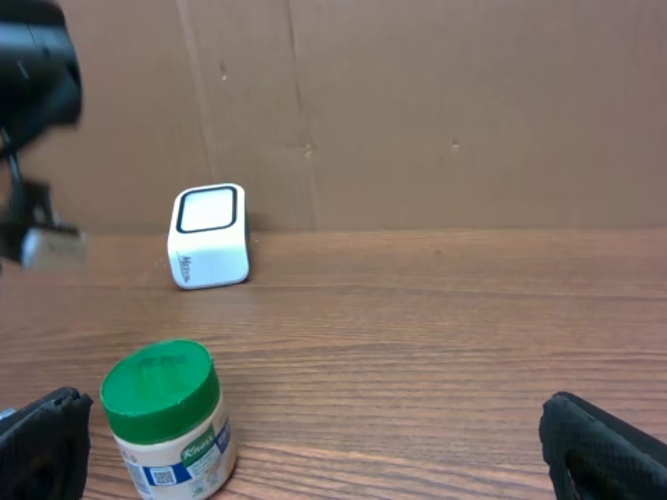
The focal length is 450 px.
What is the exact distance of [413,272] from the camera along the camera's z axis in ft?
1.70

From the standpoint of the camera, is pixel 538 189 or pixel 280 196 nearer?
pixel 538 189

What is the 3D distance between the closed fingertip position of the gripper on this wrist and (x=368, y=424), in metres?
0.25

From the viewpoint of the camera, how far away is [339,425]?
327mm

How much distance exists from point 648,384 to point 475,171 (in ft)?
1.05

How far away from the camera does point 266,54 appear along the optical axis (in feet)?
1.86

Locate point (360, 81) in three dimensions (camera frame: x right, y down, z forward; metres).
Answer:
(0.034, -0.210, 0.561)

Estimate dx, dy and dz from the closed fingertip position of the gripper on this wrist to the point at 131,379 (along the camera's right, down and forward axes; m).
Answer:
(-0.119, 0.043, 0.170)

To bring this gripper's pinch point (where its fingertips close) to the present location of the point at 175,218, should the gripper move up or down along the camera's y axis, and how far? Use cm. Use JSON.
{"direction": "up", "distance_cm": 7.2}

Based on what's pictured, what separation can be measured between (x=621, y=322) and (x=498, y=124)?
0.889ft

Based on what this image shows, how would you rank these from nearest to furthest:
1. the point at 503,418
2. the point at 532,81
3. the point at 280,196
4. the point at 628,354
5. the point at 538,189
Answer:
the point at 503,418 < the point at 628,354 < the point at 532,81 < the point at 538,189 < the point at 280,196

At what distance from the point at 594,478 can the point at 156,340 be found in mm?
428

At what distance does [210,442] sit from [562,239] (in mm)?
480

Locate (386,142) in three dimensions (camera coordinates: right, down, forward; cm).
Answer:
(6.9, -14.0, 58.7)

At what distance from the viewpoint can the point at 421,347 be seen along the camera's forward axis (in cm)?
39.8

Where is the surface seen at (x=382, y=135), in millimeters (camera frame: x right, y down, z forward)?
(64, -148, 583)

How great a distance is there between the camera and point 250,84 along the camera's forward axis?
23.10 inches

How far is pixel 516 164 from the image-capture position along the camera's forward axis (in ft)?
1.86

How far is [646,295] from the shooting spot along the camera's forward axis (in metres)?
0.44

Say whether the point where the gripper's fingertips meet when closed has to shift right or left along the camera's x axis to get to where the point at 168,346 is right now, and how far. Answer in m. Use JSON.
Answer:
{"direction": "left", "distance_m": 0.106}

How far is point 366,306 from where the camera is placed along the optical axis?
0.47 meters

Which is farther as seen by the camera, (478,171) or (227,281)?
(478,171)

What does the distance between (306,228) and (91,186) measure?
35.6 cm

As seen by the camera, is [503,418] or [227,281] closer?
[503,418]

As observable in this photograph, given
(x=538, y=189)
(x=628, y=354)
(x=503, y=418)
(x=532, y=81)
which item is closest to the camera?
(x=503, y=418)

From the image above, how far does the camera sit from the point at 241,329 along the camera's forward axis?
448 mm

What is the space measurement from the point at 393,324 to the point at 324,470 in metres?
0.17
